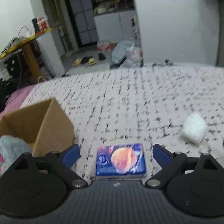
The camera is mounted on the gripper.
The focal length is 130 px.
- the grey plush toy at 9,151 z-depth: 15.0 cm
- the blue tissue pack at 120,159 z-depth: 17.4 cm
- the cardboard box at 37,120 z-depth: 22.1 cm
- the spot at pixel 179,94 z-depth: 28.3 cm
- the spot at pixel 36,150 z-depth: 11.8 cm
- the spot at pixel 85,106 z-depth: 32.6 cm
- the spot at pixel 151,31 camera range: 105.1 cm
